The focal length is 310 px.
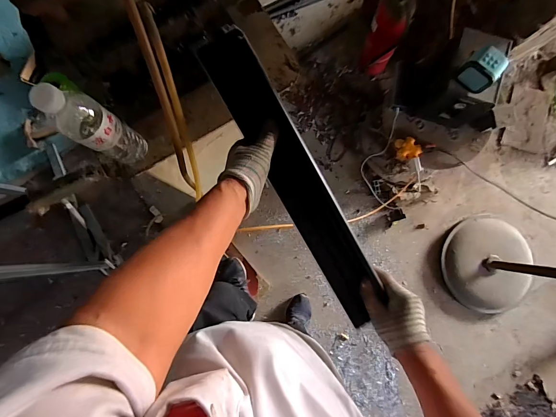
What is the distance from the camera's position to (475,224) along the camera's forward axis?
1386 mm

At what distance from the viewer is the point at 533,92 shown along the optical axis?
1411 mm

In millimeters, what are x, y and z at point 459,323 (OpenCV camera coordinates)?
(828, 522, 1418)

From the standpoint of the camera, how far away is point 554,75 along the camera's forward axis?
4.839ft

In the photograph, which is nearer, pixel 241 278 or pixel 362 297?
pixel 362 297

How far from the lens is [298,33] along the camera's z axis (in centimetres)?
148.8

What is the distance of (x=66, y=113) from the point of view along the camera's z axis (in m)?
0.396

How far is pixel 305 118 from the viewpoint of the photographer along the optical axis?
147.1 cm

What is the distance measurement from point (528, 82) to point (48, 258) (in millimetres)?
2329

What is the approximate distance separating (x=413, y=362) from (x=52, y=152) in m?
1.583

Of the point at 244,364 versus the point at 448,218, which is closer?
the point at 244,364

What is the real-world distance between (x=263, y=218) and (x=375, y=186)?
51.1 centimetres

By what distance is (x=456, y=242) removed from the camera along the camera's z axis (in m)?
1.376

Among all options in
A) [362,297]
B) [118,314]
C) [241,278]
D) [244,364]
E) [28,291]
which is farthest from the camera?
[28,291]

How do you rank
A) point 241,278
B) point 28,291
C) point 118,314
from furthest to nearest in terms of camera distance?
point 28,291
point 241,278
point 118,314

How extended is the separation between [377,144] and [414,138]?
0.318 m

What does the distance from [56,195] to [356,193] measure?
46.43 inches

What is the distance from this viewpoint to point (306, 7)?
1.514 metres

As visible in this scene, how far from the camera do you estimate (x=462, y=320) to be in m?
1.406

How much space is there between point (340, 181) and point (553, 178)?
0.955 metres

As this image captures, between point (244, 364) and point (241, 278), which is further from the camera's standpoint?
point (241, 278)

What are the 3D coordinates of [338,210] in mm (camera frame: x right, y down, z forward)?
(93, 3, 484)

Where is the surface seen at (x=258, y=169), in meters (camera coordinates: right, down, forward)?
(-0.027, -0.054, 0.432)
